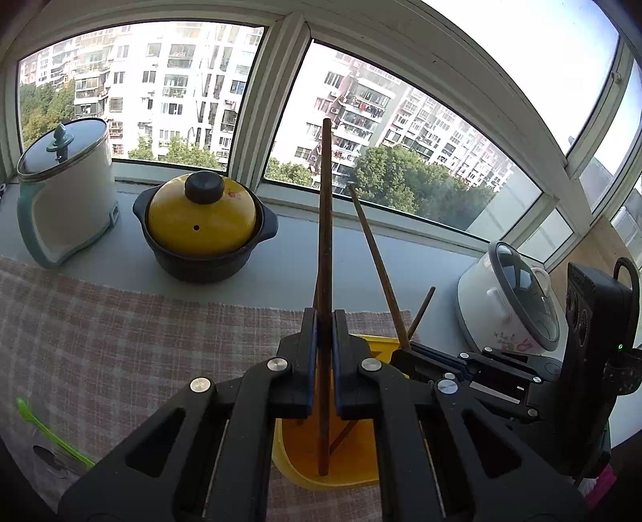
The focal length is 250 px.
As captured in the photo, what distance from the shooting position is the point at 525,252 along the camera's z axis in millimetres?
903

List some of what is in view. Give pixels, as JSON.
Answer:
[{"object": "yellow container", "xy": [341, 461]}, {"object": "brown wooden chopstick", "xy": [325, 249]}]

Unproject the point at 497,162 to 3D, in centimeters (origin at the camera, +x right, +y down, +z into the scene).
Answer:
(44.8, -23.3, 48.5)

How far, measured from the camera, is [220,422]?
0.201 ft

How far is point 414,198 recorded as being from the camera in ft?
1.833

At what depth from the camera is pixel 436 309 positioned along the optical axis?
44.2cm

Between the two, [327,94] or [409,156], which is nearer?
[327,94]

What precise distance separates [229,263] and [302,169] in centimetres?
26.3

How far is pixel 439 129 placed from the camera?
16.35 inches

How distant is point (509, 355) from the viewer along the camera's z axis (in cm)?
14.0

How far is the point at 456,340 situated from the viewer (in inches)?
15.98

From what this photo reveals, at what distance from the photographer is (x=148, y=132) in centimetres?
33.2

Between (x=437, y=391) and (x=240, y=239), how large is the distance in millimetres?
262

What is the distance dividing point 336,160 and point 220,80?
265 mm

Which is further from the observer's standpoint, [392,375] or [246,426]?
[392,375]

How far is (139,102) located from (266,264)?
0.376 m

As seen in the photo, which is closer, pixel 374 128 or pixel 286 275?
pixel 286 275

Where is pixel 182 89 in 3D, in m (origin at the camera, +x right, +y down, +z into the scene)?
(-0.230, -0.270, 0.292)
